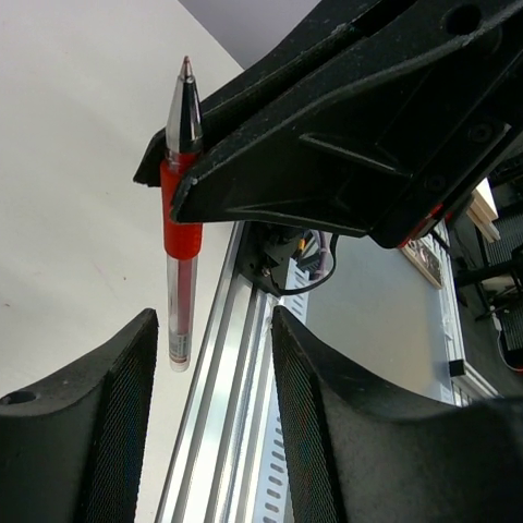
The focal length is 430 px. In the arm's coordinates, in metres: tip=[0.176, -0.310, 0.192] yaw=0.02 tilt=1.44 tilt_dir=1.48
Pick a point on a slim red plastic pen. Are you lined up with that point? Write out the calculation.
Slim red plastic pen: pixel (181, 231)
Spot straight below the gripper: (34, 403)
Offset right in the picture ≈ -0.036 m, ignoring height (the point only appears right of the landing spot because of the viewpoint)
Offset up in the picture ≈ 0.004 m
Picture right, in the arm's axes = (cos(yaw), sin(yaw)) = (cos(0.02), sin(0.02)) = (1.000, 0.020)
Picture up, in the arm's axes = (-sin(yaw), cos(yaw)) = (-0.020, 1.000)
Move = offset right × picture right + offset up × picture up = -0.036 × (1.000, 0.020) + 0.004 × (-0.020, 1.000) = (-0.036, 0.003) m
Target = tip + move = (0.176, -0.310) + (-0.036, 0.003) = (0.140, -0.307) m
Length of the move = √((-0.036)² + 0.003²) = 0.036 m
Lined up (within 0.02 m)? 0.036 ≥ 0.02, so no
